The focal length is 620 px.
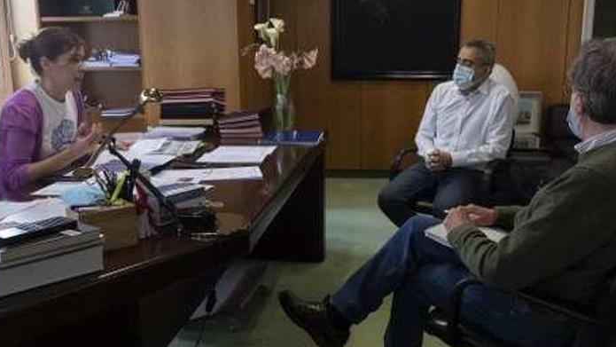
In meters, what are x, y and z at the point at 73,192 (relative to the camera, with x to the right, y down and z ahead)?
(-0.55, 0.04, 1.48)

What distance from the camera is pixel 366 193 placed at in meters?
4.67

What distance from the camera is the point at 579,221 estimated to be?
129cm

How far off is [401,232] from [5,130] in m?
1.43

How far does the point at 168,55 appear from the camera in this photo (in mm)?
3949

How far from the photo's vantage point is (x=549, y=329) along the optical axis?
145cm

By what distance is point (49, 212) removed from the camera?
1.36 m

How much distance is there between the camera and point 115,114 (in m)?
3.77

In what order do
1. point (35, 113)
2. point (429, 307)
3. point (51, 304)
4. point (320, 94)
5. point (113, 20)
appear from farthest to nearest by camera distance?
point (320, 94)
point (113, 20)
point (35, 113)
point (429, 307)
point (51, 304)

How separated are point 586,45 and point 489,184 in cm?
138

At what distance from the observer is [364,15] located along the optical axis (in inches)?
188

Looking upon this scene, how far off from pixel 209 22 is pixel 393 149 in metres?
1.90

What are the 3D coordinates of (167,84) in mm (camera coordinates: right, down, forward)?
(-895, -567, 3992)

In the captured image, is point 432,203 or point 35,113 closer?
point 35,113

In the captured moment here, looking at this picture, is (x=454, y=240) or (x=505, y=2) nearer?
(x=454, y=240)

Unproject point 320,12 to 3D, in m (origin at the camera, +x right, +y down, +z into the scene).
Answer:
(0.10, -1.26, 4.87)

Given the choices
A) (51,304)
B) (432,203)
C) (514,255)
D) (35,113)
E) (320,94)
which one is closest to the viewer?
(51,304)

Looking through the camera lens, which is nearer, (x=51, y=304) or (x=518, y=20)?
(x=51, y=304)

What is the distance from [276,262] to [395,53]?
89.6 inches

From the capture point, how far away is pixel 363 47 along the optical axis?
4837 mm

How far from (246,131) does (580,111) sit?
1739 millimetres

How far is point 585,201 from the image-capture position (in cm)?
128

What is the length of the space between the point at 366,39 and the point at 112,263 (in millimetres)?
3856
